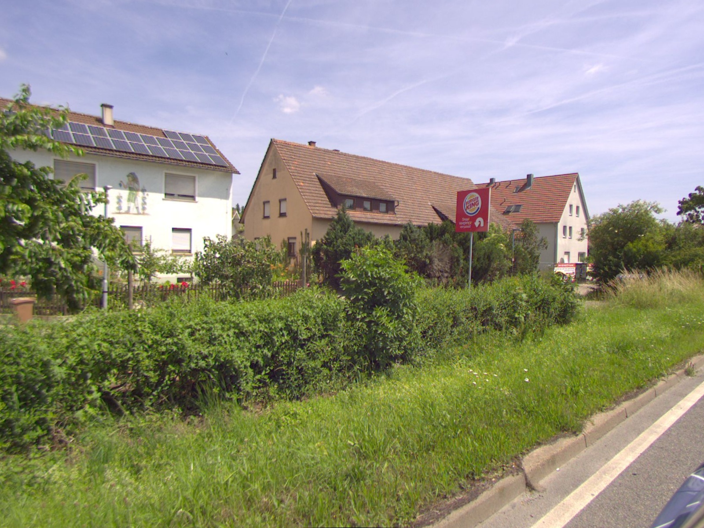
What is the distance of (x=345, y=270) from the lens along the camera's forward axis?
696 cm

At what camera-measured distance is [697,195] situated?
33.7m

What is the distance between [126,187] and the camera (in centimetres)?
2181

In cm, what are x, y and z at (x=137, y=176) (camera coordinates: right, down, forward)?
(-1087, -428, 2210)

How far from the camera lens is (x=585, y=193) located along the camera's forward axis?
5373 cm

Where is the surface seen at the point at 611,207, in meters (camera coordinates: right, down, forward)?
(15.38, -3.20, 25.75)

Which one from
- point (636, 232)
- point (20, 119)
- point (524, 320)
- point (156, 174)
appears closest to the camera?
point (20, 119)

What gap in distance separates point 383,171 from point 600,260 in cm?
1897

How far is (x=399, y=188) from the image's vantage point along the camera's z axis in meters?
37.6

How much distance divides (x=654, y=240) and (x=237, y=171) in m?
23.1

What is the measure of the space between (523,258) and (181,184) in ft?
71.3

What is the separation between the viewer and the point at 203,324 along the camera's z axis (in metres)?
5.08

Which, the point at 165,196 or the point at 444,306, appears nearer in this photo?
the point at 444,306

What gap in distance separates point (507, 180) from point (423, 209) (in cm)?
2730

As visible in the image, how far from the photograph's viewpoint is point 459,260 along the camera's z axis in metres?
24.7

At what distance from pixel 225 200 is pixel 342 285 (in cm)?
2004

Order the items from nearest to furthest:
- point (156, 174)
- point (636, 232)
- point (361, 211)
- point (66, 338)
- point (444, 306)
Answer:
point (66, 338), point (444, 306), point (156, 174), point (636, 232), point (361, 211)

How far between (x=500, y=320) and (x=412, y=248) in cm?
1375

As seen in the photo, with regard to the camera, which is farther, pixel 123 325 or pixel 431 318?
pixel 431 318

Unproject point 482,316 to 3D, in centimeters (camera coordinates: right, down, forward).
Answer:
(279, 107, 934)

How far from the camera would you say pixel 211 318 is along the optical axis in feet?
16.9

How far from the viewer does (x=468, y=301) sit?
948 cm

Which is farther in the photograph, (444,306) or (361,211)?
(361,211)
